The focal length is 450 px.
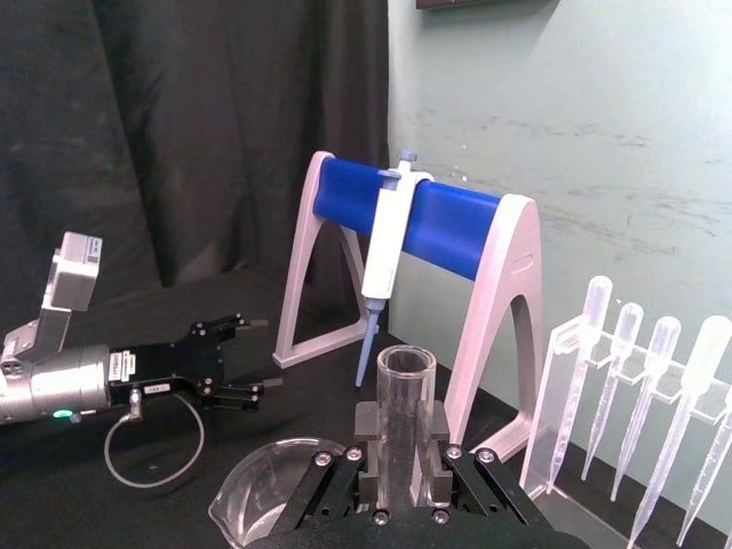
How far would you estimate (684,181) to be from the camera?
584 mm

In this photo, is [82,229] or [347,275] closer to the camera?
[82,229]

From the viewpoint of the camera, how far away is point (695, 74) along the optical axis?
54.7 centimetres

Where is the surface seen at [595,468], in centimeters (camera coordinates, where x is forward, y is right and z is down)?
(43.9, 22.6, 19.0)

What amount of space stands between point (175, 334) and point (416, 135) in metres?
0.601

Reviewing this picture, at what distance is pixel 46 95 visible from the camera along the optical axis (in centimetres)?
62.5

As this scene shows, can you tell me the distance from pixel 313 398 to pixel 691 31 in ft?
2.106

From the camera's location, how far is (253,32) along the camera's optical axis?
0.755 m

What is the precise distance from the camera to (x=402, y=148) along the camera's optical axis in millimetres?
976

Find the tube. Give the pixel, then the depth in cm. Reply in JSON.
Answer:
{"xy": [405, 413], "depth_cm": 14.1}

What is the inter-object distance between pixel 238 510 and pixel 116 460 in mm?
246

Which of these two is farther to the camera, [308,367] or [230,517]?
[308,367]

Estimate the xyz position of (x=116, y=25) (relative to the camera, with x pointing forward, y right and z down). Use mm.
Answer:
(652, -364, -366)

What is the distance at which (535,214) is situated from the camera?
34.6 centimetres

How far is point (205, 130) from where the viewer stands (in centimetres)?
78.1

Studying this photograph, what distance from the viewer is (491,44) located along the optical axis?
74.5 centimetres

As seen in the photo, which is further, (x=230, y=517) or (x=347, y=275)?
(x=347, y=275)

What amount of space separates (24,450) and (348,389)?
357mm
